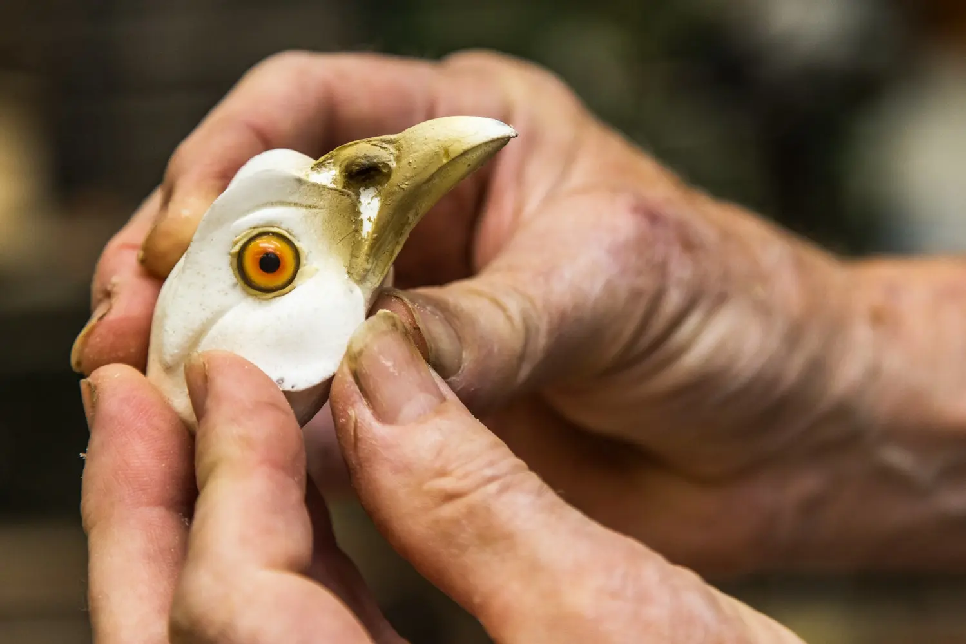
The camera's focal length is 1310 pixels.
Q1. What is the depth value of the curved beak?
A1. ~20.8 cm

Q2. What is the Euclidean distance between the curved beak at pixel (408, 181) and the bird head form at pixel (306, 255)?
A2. ~2.0 cm

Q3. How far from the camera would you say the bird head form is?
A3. ~21.0 cm

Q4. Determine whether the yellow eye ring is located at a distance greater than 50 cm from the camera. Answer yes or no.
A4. No

